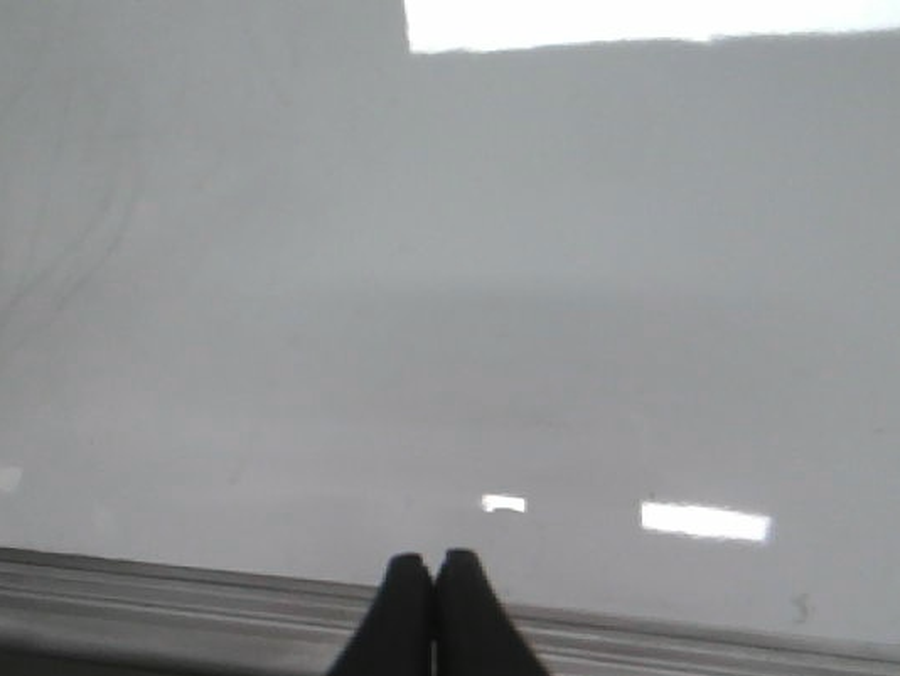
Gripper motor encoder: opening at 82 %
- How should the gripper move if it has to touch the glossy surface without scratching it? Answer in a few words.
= Slowly, with light contact
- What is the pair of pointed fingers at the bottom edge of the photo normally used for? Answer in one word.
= Grasping
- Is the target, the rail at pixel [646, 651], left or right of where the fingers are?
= right
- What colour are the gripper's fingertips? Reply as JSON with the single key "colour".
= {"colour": "black"}
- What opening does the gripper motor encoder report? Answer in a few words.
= 82 % open
